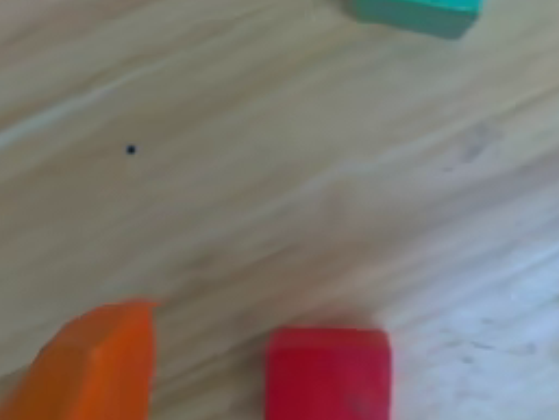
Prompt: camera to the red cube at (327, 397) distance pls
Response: 264 millimeters.

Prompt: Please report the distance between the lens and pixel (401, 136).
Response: 305 millimeters.

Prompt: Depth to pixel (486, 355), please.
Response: 305 millimeters.

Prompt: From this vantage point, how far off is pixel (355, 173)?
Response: 306 millimeters.

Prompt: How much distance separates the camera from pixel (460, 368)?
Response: 305 millimeters.

